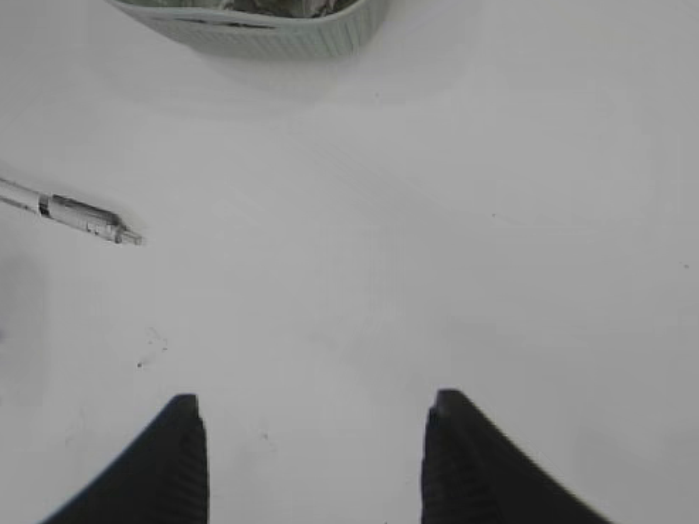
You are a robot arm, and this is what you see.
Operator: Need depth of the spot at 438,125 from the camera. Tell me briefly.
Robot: It's about 0.390 meters away.
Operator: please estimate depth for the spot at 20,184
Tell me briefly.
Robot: Roughly 0.418 meters from the viewpoint.
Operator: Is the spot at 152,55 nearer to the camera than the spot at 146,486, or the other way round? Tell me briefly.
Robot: The spot at 146,486 is closer to the camera.
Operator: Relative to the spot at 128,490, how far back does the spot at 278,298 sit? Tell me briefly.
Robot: 0.311 meters behind.
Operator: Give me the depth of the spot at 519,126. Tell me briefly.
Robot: Roughly 0.385 meters.
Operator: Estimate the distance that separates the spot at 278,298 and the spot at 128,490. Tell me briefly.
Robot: It's about 0.311 meters.
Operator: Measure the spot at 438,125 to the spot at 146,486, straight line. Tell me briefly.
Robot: About 0.331 meters apart.
